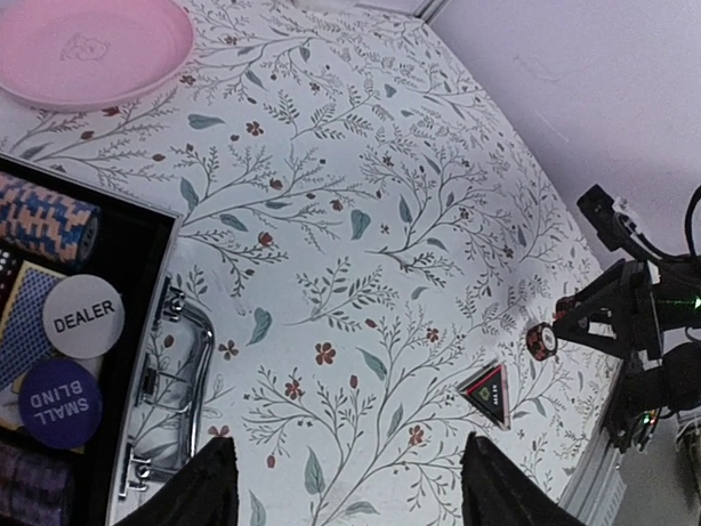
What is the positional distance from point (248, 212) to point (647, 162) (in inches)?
25.25

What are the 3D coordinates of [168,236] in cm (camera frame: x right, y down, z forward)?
(-10.7, -1.5, 21.1)

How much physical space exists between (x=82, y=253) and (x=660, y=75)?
2.523 ft

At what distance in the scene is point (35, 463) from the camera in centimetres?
12.4

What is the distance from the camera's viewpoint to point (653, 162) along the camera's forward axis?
0.508m

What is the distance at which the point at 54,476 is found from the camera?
0.124 metres

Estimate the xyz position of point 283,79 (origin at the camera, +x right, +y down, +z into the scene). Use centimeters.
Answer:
(-6.9, -19.0, 36.9)

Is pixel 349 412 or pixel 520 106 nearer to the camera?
pixel 349 412

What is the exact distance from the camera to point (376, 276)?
320 mm

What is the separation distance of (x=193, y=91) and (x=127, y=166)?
10.2 cm

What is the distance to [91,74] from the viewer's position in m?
0.251

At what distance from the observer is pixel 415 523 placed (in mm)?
241

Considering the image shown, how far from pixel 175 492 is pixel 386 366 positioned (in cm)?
23.5

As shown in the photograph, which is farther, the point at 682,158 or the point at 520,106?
the point at 520,106

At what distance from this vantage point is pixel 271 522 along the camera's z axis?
0.649 feet

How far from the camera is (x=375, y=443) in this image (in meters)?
0.256

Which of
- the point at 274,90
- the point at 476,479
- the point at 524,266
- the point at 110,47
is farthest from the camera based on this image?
the point at 524,266

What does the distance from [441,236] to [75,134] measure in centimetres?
34.1

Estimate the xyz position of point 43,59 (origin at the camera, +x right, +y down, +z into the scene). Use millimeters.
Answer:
(-263, -174, 230)

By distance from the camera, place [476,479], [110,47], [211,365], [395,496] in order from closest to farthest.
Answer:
[476,479] → [211,365] → [395,496] → [110,47]

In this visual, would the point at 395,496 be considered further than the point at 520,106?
No

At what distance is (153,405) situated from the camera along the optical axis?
0.635ft

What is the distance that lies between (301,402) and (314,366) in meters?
0.027
